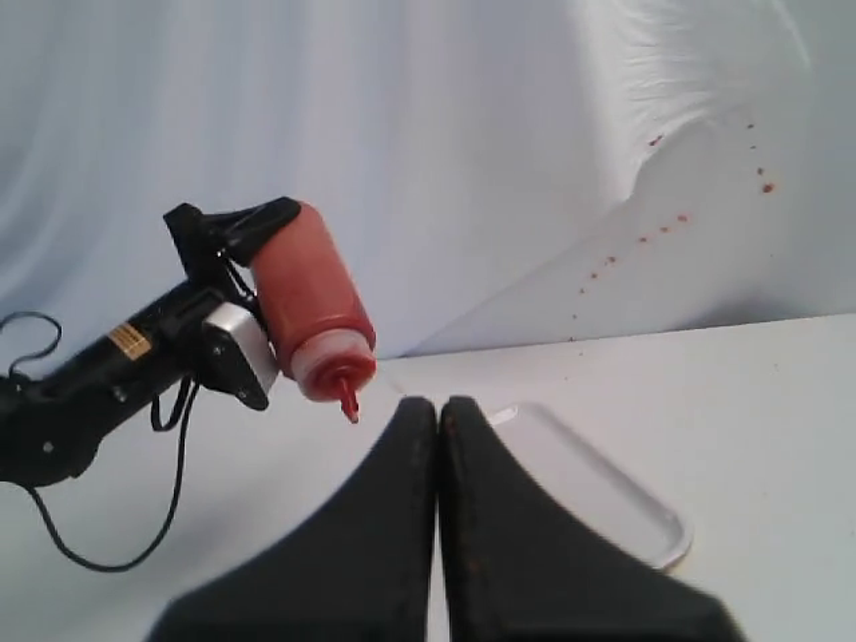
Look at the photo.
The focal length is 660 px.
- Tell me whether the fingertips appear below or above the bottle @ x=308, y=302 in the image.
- Below
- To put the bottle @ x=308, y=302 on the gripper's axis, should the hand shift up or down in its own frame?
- Down
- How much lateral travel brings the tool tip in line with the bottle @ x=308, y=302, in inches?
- Left by 2.9 inches
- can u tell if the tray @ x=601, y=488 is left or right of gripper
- Right
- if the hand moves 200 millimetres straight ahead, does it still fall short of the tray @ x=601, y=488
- Yes
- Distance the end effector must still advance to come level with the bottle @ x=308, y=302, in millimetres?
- 295 millimetres
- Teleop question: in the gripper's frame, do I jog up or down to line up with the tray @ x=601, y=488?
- Down
